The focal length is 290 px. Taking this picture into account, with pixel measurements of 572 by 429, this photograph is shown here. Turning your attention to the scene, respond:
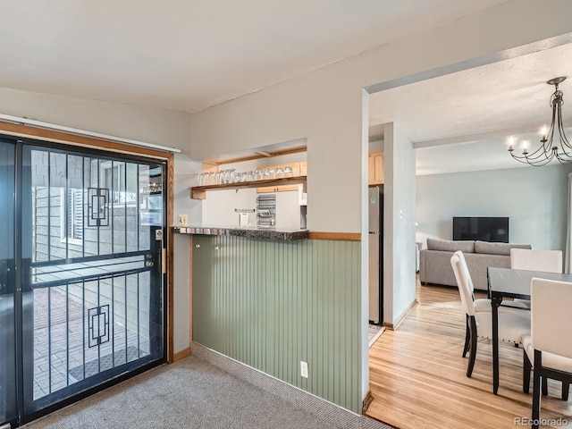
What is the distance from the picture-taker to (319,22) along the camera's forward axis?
1.49 metres

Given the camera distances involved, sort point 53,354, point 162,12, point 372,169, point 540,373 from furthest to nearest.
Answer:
point 372,169
point 53,354
point 540,373
point 162,12

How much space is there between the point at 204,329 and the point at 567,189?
317 inches

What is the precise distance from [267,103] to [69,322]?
2.31 m

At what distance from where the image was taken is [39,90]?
6.51 feet

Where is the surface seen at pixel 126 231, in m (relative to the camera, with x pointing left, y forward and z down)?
(1.40, 2.50, 0.14)

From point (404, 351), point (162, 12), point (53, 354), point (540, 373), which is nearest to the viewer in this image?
point (162, 12)

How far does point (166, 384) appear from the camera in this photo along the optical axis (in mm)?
2414

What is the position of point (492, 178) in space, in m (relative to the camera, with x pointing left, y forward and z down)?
(-5.29, 7.34, -0.93)

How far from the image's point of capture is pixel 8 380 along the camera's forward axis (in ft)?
6.28

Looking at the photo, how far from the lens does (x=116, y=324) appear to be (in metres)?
2.47

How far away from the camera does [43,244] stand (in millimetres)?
2053

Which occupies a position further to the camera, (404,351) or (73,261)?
(404,351)

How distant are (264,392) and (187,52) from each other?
2.51 m

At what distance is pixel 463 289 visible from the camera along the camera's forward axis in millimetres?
2512

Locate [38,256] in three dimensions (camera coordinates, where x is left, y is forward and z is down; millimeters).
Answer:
(1760, 2035, 296)

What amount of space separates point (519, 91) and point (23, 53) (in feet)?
12.6

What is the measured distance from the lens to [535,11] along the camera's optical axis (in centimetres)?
136

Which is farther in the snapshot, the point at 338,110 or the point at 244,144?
the point at 244,144

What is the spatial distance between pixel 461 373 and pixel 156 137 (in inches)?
137

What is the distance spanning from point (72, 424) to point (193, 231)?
1.55 m

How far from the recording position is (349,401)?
1.94m

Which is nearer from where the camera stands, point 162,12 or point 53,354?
point 162,12
